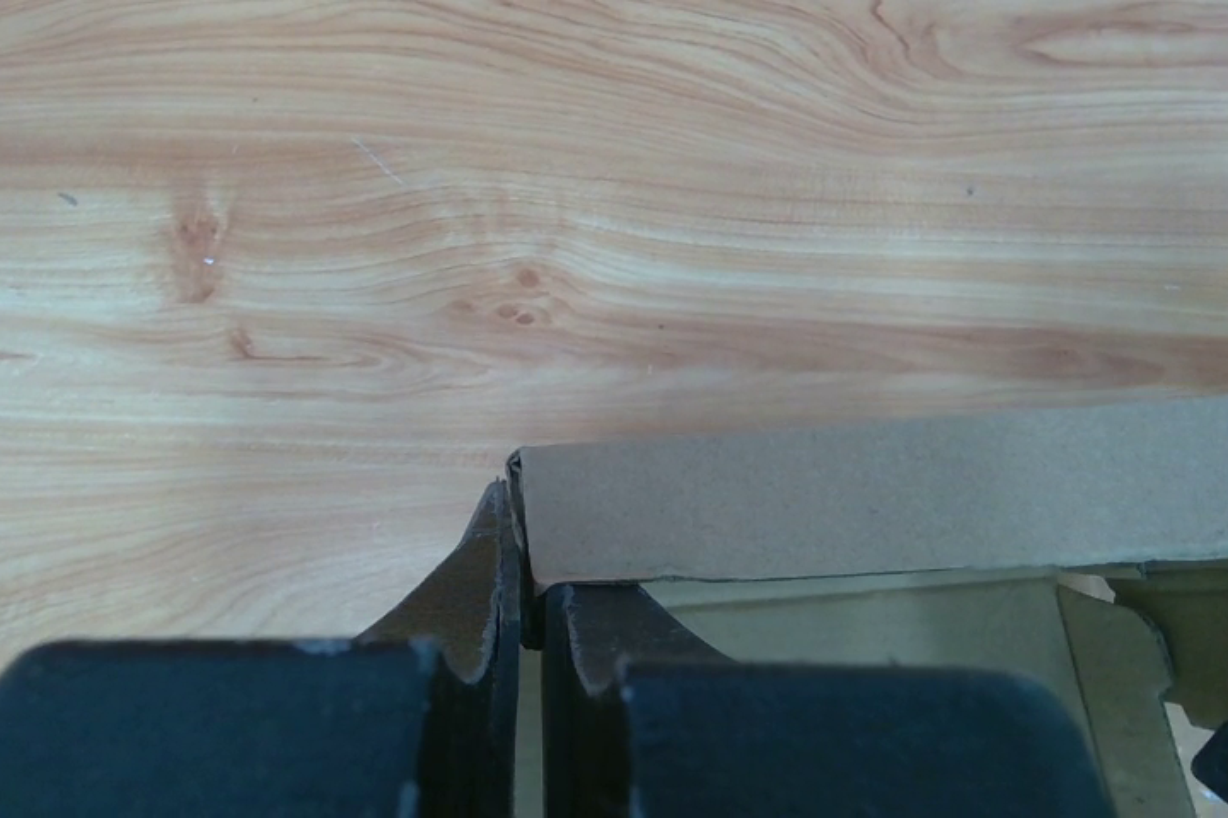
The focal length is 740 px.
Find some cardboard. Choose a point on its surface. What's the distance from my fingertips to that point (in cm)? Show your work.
Where the fingertips would meet: pixel (533, 502), depth ~ 14.9 cm
Cardboard: pixel (1107, 484), depth ~ 9.4 cm
Forward = object depth - fingertip depth = 9.4 - 14.9 = -5.5 cm
Right of the fingertips ~ 7.5 cm
Down from the fingertips ~ -0.8 cm
Straight-line distance = sqrt(forward**2 + right**2 + down**2) = sqrt((-5.5)**2 + 7.5**2 + (-0.8)**2) = 9.3 cm
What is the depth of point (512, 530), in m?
0.115
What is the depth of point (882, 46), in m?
0.208
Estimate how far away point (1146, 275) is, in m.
0.194
